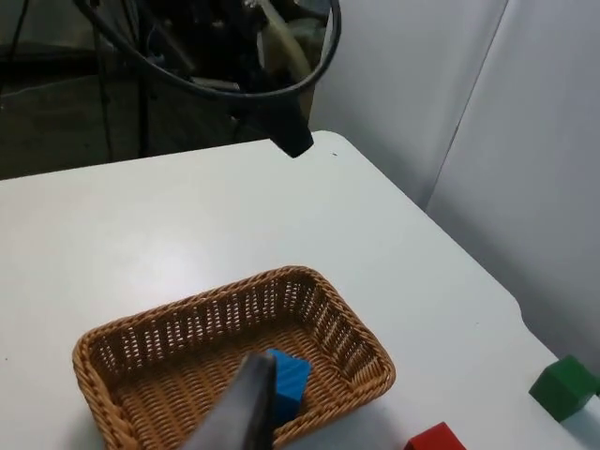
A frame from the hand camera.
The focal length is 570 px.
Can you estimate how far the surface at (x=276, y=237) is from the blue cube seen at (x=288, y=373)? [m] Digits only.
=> 0.299
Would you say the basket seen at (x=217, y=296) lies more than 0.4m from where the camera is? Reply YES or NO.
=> YES
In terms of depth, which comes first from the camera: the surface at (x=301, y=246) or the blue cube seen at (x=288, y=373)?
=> blue cube seen at (x=288, y=373)
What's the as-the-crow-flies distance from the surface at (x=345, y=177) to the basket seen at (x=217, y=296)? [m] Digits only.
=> 0.440
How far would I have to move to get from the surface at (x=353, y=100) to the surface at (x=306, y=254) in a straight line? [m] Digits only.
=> 0.464
